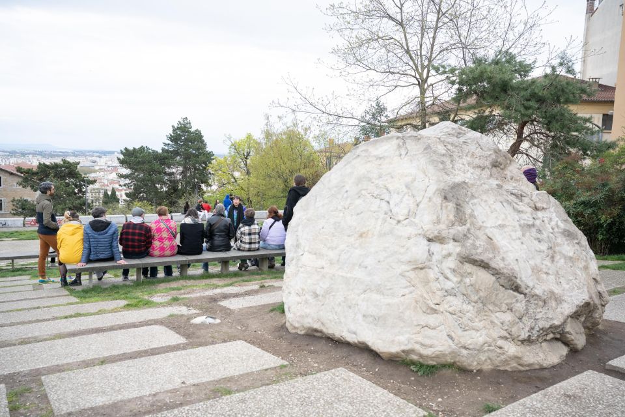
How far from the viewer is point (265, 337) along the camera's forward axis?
183 inches

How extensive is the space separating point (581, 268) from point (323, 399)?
292 centimetres

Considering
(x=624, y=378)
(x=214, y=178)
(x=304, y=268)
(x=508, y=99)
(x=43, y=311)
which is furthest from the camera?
(x=214, y=178)

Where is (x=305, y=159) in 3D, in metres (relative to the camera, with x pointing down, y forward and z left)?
(-3.74, 33.47, 0.57)

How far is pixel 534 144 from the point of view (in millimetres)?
13836

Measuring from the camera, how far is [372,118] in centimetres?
1583

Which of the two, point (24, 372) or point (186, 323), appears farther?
point (186, 323)

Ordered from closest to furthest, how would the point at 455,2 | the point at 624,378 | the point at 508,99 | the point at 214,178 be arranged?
1. the point at 624,378
2. the point at 508,99
3. the point at 455,2
4. the point at 214,178

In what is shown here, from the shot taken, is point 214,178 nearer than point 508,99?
No

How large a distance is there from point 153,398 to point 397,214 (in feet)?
8.25

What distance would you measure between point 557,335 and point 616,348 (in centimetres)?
85

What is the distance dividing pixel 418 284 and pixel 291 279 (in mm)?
1529

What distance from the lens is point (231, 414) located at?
9.70ft

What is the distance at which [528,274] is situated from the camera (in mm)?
3795

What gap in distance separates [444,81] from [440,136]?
10.4 metres

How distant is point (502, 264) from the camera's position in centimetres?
367

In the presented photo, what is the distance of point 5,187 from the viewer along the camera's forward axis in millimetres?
57969

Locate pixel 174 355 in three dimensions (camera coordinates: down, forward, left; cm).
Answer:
(136, 407, 128)

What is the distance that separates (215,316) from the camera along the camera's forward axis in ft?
17.8

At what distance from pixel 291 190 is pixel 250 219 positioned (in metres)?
1.14

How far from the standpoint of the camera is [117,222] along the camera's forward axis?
82.6 ft

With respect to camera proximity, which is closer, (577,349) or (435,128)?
(577,349)

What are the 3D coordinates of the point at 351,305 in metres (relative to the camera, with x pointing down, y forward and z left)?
(0.89, 4.07, -0.36)
